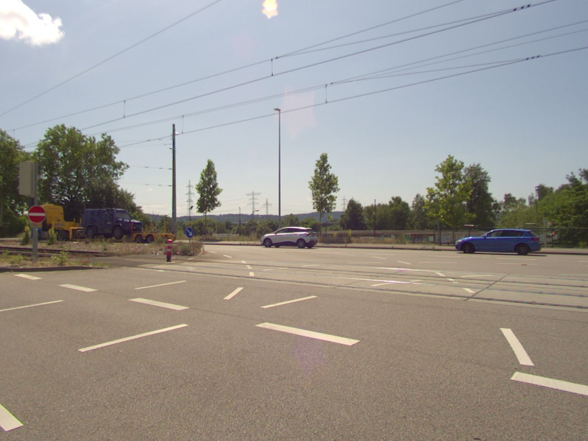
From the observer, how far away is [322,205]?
3960 centimetres

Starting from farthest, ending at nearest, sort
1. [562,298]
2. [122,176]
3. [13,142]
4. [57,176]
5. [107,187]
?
[13,142] → [122,176] → [57,176] → [107,187] → [562,298]

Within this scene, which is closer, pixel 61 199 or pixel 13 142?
pixel 61 199

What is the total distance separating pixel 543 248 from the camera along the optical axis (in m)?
24.1

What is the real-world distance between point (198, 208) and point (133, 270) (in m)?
31.0

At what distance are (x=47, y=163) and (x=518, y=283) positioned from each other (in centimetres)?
5619

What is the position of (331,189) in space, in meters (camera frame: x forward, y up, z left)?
(38.51, 2.66, -3.30)

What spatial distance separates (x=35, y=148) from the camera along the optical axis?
52615 mm

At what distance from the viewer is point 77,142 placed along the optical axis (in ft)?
172

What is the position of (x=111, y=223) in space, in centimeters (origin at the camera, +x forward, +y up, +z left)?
(3844, -33, 1705)

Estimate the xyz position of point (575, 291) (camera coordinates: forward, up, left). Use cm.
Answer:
(921, -138, -562)

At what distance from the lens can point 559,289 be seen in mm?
9386

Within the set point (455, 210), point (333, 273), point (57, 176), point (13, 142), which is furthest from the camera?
point (13, 142)

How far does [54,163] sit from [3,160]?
1851cm

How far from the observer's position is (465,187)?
3399cm

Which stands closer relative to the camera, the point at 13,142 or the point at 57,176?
the point at 57,176

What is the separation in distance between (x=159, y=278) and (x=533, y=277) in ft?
31.5

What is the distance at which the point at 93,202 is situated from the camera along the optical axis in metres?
49.5

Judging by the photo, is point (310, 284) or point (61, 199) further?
point (61, 199)

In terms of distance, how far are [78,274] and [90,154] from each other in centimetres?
4539

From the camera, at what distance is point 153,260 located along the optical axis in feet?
60.4

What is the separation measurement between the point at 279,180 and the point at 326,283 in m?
30.5

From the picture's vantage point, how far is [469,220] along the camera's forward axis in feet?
111
